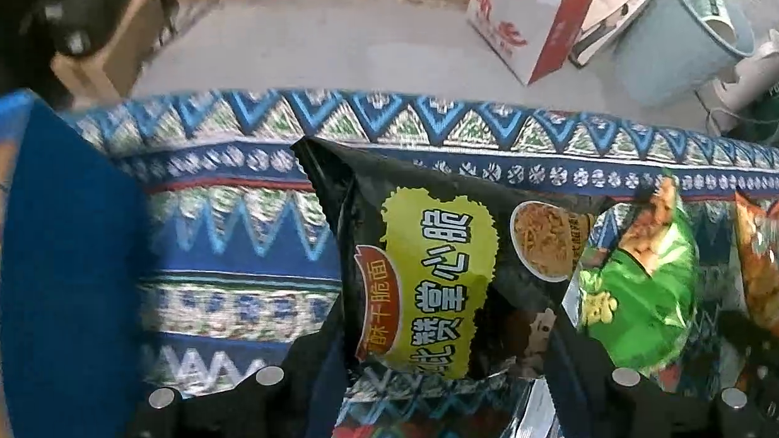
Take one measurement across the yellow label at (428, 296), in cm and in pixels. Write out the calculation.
Real span ≈ 4.7 cm
Edges: (417, 372), (444, 201)
Span in pixels = sqrt((444 - 417)^2 + (372 - 201)^2) = 173 px
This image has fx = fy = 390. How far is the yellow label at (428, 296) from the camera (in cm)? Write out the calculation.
Distance from the camera = focal length * real span / span in pixels = 390 * 4.7 / 173 = 10.6 cm
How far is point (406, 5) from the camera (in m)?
0.73
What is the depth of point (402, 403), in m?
0.18
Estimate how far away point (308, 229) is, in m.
0.19
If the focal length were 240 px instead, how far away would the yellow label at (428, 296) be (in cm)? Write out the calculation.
Distance from the camera = focal length * real span / span in pixels = 240 * 4.7 / 173 = 6.5 cm
